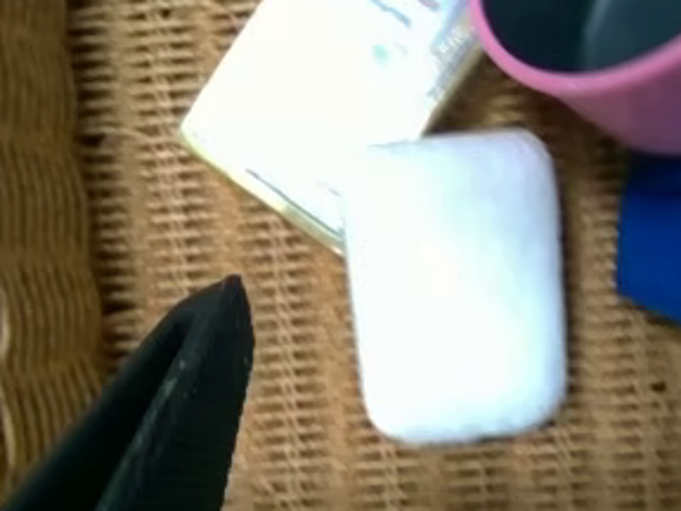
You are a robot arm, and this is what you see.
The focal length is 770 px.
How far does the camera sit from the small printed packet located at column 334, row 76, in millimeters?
I'd say 230 millimeters.
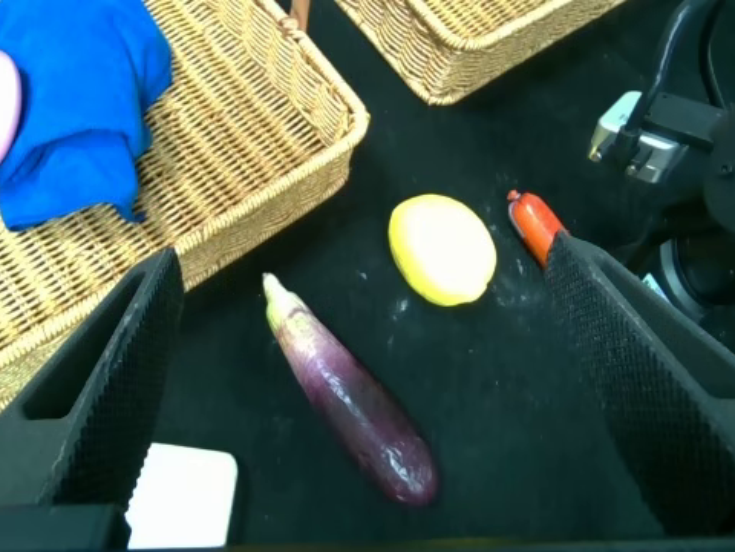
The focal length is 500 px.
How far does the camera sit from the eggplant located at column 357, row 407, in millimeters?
I'd say 295 millimeters.
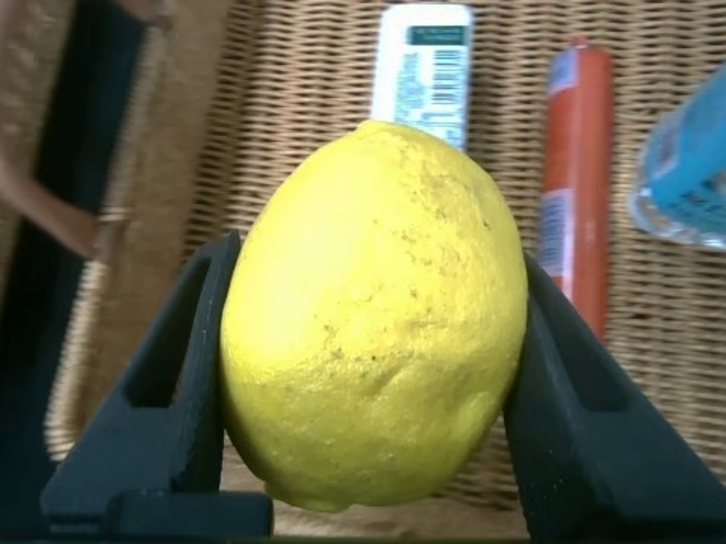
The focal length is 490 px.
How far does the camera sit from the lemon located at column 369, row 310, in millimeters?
I'd say 90 millimeters.
